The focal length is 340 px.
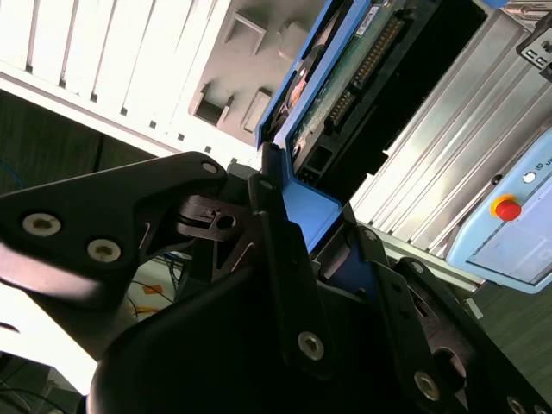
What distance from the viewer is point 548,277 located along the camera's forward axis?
1.873ft

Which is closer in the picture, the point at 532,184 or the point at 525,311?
the point at 532,184

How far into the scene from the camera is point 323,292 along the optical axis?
0.09 metres

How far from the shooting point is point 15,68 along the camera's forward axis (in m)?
0.42

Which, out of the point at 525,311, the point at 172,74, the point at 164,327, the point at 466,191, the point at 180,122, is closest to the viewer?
the point at 164,327

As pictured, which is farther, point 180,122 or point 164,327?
point 180,122

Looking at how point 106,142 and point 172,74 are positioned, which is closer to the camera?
point 172,74

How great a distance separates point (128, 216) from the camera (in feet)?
0.26

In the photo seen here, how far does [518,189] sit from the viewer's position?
46.6 cm

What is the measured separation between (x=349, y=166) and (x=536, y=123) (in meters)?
0.47

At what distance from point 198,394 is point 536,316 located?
2.38 meters

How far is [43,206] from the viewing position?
0.07 m

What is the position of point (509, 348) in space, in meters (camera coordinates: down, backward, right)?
(0.851, -1.996, 1.383)

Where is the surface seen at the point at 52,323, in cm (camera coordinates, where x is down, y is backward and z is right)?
(2.3, -6.5, -4.3)

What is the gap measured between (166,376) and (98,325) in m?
0.02

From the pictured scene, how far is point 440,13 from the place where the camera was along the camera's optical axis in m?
0.11

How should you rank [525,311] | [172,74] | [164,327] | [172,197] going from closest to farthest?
[164,327] < [172,197] < [172,74] < [525,311]

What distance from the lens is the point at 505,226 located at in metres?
0.50

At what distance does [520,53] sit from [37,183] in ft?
5.46

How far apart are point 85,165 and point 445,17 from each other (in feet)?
4.99

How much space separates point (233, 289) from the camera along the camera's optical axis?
0.08m

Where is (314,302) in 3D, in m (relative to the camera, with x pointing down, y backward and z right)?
(0.023, -0.080, 0.009)

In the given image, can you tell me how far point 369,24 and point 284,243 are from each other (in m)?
0.09
